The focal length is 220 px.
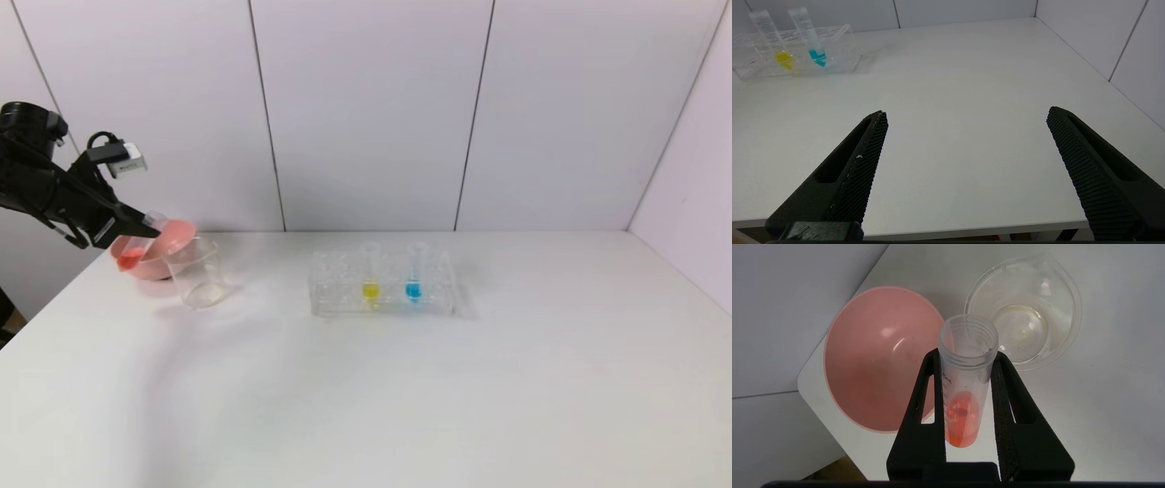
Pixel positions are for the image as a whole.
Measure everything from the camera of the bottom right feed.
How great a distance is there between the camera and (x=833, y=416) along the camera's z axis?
34.3 centimetres

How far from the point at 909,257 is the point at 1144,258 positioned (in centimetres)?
26.8

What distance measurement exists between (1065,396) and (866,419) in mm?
225

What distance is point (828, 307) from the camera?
30.5cm

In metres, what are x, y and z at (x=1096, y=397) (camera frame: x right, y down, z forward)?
(0.164, 0.036, 0.236)

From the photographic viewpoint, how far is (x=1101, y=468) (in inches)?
9.20

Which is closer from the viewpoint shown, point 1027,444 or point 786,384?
point 1027,444

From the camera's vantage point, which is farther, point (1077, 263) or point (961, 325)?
point (1077, 263)

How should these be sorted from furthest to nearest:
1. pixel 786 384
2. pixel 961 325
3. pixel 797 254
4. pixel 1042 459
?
pixel 786 384 → pixel 797 254 → pixel 961 325 → pixel 1042 459

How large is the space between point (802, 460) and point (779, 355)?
41.1 cm

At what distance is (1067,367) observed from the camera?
245 mm

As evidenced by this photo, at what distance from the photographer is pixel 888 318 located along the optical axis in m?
0.271

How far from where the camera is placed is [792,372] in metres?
0.339

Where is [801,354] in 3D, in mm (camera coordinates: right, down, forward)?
(-218, -15, 326)

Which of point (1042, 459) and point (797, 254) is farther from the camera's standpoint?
point (797, 254)

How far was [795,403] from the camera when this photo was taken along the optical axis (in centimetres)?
39.2

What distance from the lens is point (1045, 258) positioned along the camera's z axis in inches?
9.89

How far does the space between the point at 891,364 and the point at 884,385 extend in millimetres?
29

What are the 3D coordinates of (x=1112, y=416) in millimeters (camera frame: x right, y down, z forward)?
(178, 56, 232)

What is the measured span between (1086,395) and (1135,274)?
0.445ft

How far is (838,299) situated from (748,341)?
0.379 feet

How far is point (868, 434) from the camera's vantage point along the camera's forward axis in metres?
0.326

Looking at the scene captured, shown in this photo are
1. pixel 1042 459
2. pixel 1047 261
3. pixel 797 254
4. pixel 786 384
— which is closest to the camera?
pixel 1042 459
